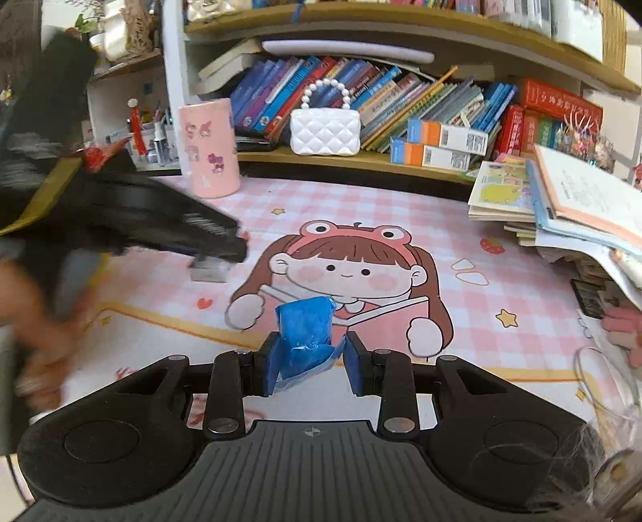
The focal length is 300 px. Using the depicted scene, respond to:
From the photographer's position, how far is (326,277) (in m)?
0.304

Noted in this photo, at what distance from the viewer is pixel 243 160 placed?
55.3 centimetres

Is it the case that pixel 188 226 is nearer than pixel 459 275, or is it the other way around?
pixel 188 226

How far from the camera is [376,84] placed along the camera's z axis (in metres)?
0.462

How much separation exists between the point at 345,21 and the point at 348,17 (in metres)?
0.023

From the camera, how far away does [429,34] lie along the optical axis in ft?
1.318

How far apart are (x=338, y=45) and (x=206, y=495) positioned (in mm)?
573

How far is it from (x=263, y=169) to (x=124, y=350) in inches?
18.17

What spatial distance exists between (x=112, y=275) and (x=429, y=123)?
1.716 ft

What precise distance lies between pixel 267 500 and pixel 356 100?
57.3 centimetres

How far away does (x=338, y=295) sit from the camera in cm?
28.1

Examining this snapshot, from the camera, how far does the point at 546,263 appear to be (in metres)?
0.316

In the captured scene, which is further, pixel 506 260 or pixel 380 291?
pixel 506 260

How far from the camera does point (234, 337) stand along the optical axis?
0.790 ft

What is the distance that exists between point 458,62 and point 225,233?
589 mm

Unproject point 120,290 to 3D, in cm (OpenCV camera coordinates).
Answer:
(-21.6, 2.7, 28.8)

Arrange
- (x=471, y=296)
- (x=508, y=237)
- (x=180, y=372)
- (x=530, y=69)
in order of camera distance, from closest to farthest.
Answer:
1. (x=180, y=372)
2. (x=471, y=296)
3. (x=508, y=237)
4. (x=530, y=69)

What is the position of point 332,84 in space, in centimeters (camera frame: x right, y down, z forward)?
(3.6, -32.6, 46.4)

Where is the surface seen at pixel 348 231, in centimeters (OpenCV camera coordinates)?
(4.6, -4.6, 37.7)

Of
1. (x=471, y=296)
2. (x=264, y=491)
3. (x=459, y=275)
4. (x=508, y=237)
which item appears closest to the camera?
(x=264, y=491)

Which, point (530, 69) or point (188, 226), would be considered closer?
point (188, 226)

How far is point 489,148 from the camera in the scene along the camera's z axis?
0.445 metres

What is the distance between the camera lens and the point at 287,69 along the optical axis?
48.9cm
